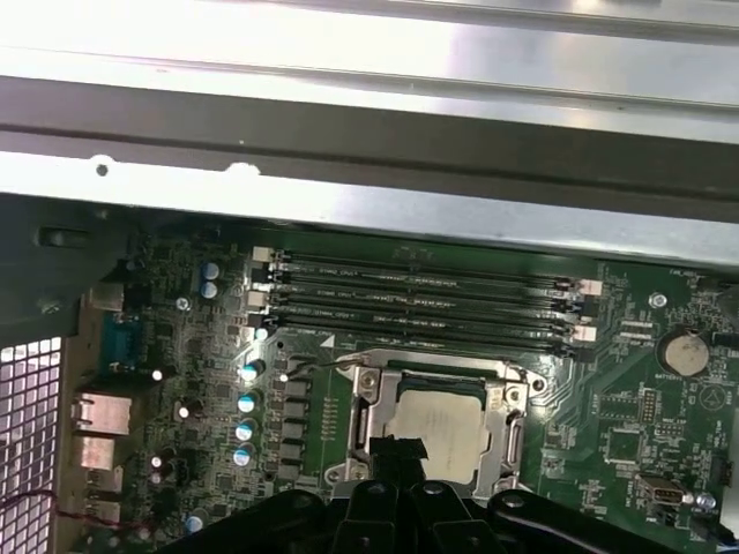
Input: What's the z-distance of the surface at (x=476, y=372) from the camera in cm? No need to be exact.
Output: In camera coordinates, the surface at (x=476, y=372) has a depth of 22cm.
Input: How much distance separates the camera from the surface at (x=67, y=216) in cm? No need to be exact.
Output: The range from the camera to the surface at (x=67, y=216) is 15cm.
Input: Range to the surface at (x=507, y=383) in cm? No need to be exact.
Output: The surface at (x=507, y=383) sits 22cm from the camera.
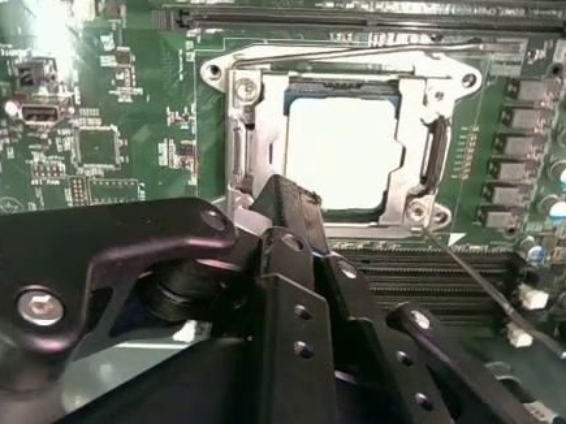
Input: What's the z-distance of the surface at (x=158, y=301) from the camera in cm? No need to be exact.
Output: In camera coordinates, the surface at (x=158, y=301) has a depth of 10cm.
Input: How much distance separates the camera from the surface at (x=548, y=191) in cm? No need to be exact.
Output: The range from the camera to the surface at (x=548, y=191) is 22cm.
Input: Range to the surface at (x=201, y=169) in cm? No need to be exact.
Output: The surface at (x=201, y=169) sits 21cm from the camera.
